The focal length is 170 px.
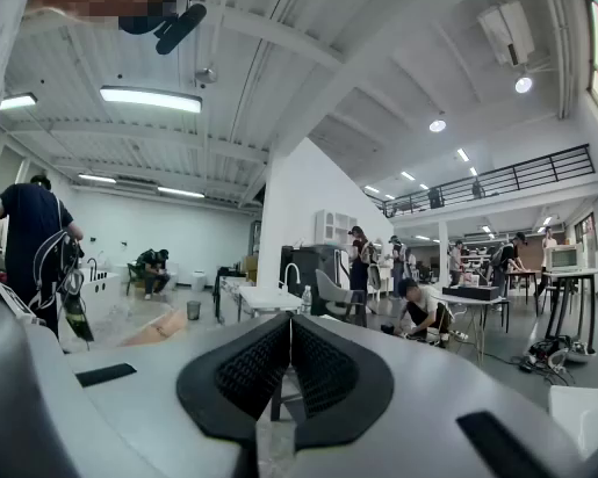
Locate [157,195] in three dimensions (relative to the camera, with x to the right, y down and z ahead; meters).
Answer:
(-3.823, -1.130, 3.832)

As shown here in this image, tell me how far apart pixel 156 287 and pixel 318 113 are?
175.66 inches

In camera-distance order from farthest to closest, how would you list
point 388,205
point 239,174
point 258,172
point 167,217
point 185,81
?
1. point 388,205
2. point 167,217
3. point 239,174
4. point 258,172
5. point 185,81

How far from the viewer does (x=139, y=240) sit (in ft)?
12.24

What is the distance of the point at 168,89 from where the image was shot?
1251 mm

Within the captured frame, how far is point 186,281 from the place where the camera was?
13.976ft

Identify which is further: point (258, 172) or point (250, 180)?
point (250, 180)

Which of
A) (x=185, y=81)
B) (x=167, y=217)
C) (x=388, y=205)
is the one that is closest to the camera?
(x=185, y=81)

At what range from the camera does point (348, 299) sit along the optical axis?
136.6 centimetres

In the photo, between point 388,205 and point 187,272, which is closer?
point 187,272

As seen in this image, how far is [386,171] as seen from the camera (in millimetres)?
6654

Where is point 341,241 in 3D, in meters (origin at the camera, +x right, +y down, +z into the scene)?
(0.861, 0.063, 3.467)

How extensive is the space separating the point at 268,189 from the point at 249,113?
3.288ft

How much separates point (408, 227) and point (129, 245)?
8999 millimetres

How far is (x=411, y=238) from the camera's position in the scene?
6308mm

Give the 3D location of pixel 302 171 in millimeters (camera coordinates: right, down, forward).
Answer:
(76, -1366, 3362)

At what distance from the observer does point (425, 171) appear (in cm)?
607.0

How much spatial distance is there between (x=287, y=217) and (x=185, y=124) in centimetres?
219.3

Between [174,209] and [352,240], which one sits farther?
[174,209]

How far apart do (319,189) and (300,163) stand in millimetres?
688

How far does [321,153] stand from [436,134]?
471.9 centimetres

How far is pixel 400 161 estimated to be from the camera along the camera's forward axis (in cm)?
612.1

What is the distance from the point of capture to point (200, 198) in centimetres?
432.5
